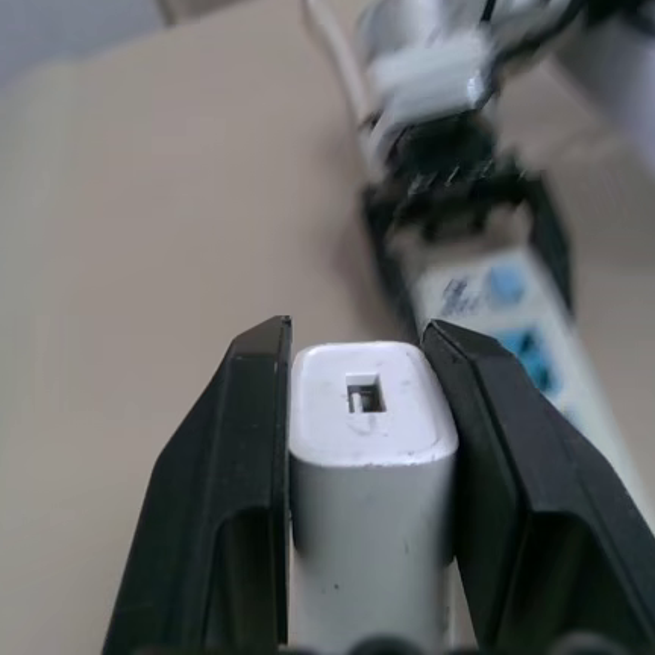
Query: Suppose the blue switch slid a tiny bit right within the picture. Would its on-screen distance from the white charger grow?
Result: Yes
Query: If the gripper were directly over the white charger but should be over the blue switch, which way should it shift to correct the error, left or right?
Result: Right
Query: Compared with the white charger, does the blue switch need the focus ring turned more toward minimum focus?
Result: No
